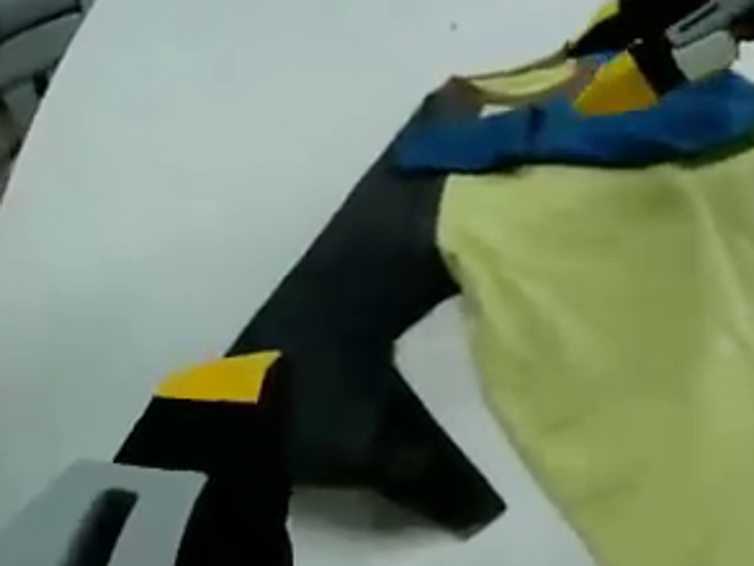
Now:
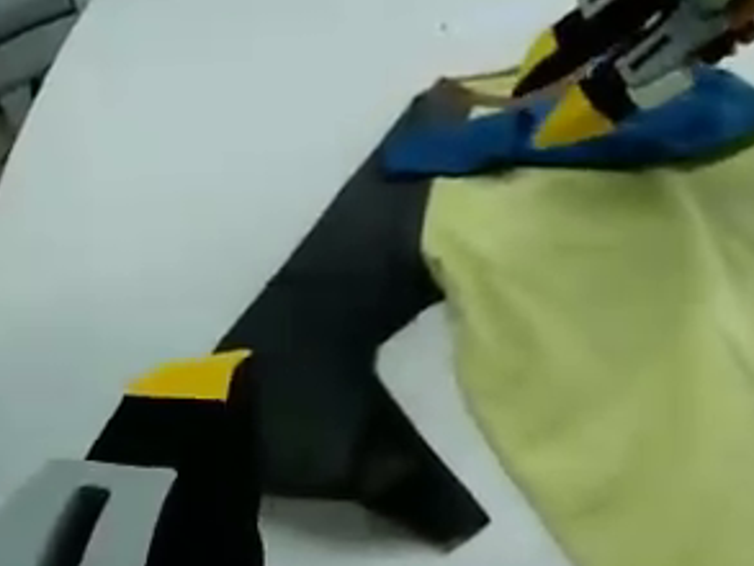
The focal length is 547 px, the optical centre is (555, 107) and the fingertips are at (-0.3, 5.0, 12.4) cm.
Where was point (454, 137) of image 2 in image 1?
[466, 135]
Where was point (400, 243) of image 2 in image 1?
[415, 237]
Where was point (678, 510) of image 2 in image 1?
[690, 498]
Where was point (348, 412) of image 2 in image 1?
[368, 404]
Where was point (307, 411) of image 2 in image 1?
[327, 402]
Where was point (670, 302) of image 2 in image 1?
[679, 295]
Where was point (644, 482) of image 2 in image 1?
[658, 470]
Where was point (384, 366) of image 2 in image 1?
[403, 359]
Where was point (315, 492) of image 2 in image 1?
[334, 481]
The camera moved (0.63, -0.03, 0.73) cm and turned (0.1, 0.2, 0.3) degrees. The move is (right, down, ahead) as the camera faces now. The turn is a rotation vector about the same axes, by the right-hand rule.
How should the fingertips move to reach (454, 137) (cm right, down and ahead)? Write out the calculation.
In image 1: (466, 135)
Lens distortion: too large to triangulate
Depth by eye ≈ 36.5 cm
Right of the camera ≈ -6.9 cm
Down from the camera ≈ 2.0 cm
From the fingertips = (right, down, depth) − fingertips = (-6.9, 2.0, 36.5) − (-0.3, 5.0, 12.4) = (-6.6, -3.0, 24.1) cm
If I closed now, would that point be between the fingertips? no
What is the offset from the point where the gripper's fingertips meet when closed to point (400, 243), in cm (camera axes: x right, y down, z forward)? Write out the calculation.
In image 1: (415, 237)
Lens distortion: too large to triangulate
Depth by eye ≈ 28.3 cm
Right of the camera ≈ -8.5 cm
Down from the camera ≈ 7.4 cm
From the fingertips = (right, down, depth) − fingertips = (-8.5, 7.4, 28.3) − (-0.3, 5.0, 12.4) = (-8.2, 2.4, 15.9) cm
If I closed now, would that point be between the fingertips? no
